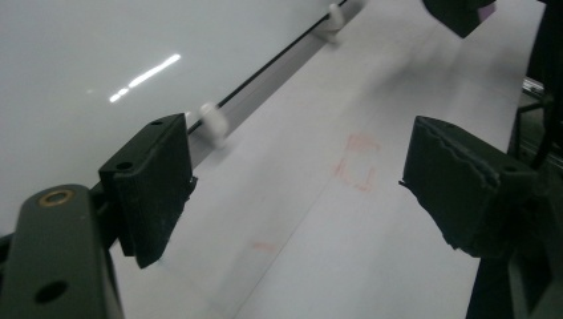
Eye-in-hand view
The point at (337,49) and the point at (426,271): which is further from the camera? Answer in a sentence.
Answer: That's the point at (337,49).
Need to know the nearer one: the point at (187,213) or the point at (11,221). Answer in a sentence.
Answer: I'd say the point at (11,221).
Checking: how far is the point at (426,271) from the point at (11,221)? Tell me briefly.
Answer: Roughly 21.5 centimeters.
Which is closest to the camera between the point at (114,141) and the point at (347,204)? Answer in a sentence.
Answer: The point at (114,141) is nearer.
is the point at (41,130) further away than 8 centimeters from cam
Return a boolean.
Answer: true
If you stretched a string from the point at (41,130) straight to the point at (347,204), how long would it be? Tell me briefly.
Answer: About 17.1 centimeters apart.
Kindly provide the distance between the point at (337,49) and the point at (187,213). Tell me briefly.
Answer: Looks like 21.6 centimeters.
